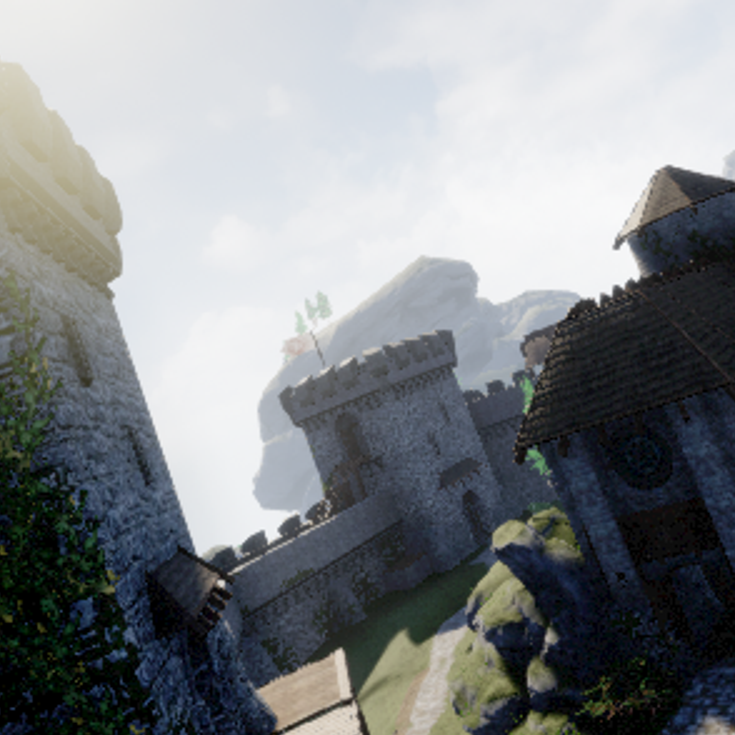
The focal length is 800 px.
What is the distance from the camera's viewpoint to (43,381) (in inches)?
612

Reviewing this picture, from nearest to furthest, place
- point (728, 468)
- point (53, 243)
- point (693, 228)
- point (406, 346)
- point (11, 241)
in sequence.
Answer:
point (11, 241) → point (53, 243) → point (728, 468) → point (693, 228) → point (406, 346)

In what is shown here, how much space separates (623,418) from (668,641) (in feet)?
20.9

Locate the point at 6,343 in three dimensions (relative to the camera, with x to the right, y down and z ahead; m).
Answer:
(-6.59, -0.54, 15.53)

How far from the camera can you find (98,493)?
54.4 feet

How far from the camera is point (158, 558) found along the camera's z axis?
64.9 ft

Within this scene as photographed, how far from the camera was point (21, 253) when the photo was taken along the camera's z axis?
55.2 ft

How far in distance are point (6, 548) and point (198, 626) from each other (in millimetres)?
4086

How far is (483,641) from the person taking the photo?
95.3 feet

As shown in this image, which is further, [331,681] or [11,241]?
[331,681]

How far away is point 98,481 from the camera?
16880mm

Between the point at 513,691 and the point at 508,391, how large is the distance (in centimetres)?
4735

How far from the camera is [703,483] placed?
22055 millimetres

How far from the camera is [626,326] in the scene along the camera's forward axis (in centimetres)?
2373

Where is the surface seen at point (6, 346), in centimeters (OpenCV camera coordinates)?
(-659, -49, 1553)

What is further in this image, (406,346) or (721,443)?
(406,346)

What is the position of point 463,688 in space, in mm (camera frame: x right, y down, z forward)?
(3407, 10645, 28222)

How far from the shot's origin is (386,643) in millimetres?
49918

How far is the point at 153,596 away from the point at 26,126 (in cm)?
1036

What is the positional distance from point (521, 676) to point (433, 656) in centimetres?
1831

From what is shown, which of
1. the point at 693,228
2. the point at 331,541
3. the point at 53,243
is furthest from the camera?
the point at 331,541

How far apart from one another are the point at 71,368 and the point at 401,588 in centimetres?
4661

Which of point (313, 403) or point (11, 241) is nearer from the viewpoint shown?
point (11, 241)
